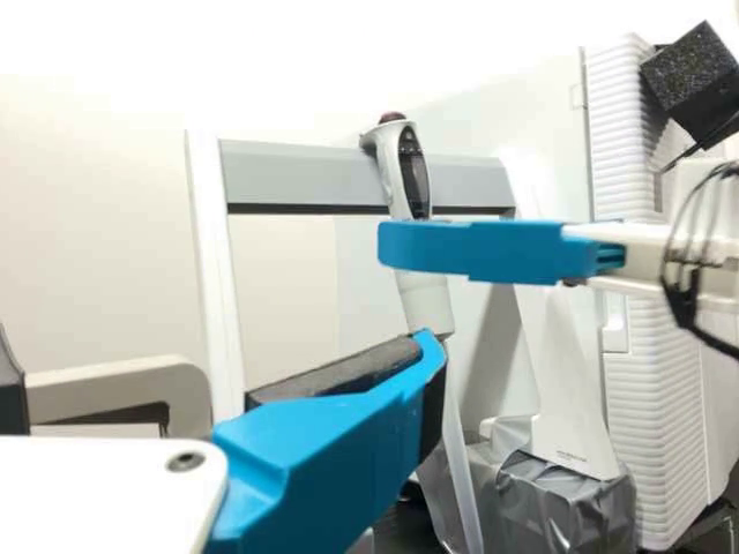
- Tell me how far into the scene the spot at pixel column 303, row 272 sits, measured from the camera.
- 101.5 centimetres.
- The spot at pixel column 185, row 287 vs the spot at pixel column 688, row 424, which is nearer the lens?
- The spot at pixel column 688, row 424.
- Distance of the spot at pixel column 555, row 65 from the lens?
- 46.0 centimetres.
